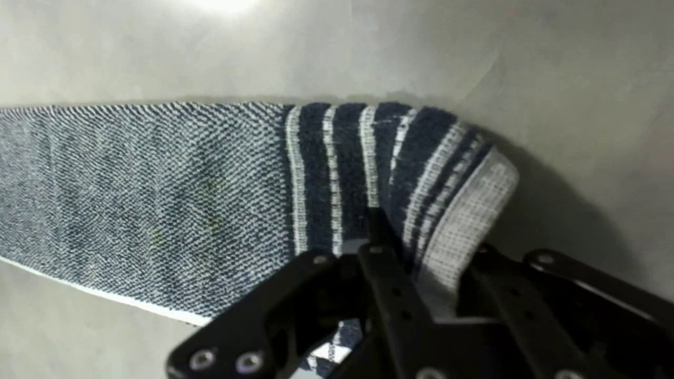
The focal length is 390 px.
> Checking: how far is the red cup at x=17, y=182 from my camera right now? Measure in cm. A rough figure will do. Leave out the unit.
not found
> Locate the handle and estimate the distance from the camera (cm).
not in this picture
